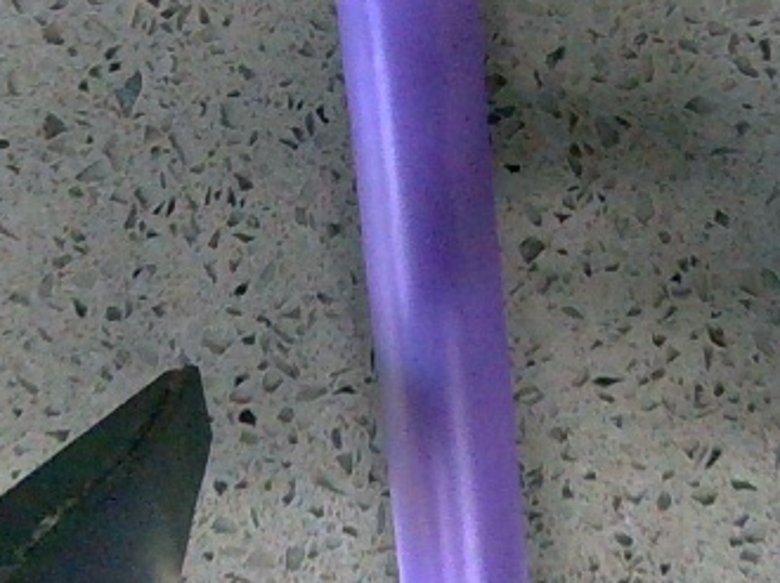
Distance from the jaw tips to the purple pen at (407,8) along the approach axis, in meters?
0.021
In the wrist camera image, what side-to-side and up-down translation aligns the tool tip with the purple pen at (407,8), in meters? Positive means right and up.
(-0.018, 0.037)
